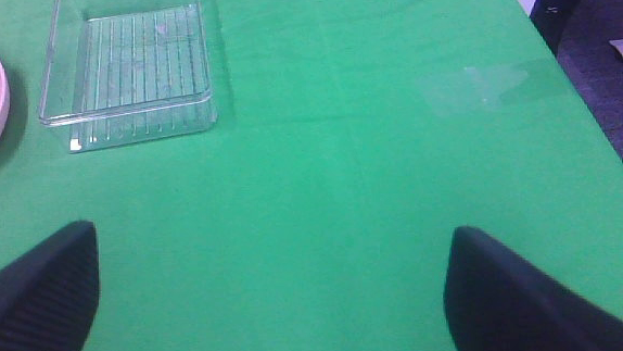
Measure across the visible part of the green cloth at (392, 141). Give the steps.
True size ≈ 48.1 cm
Edge pixels: (0, 141), (606, 141)
Size in the image = 606 - 0 = 606 px
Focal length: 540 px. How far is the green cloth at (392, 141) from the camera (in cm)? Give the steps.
Distance from the camera = focal length * true size / size in the image = 540 * 48.1 / 606 = 42.9 cm
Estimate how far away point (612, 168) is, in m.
0.405
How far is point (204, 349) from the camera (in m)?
0.336
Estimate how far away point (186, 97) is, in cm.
42.4
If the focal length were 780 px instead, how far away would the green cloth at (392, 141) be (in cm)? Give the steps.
Distance from the camera = focal length * true size / size in the image = 780 * 48.1 / 606 = 61.9 cm
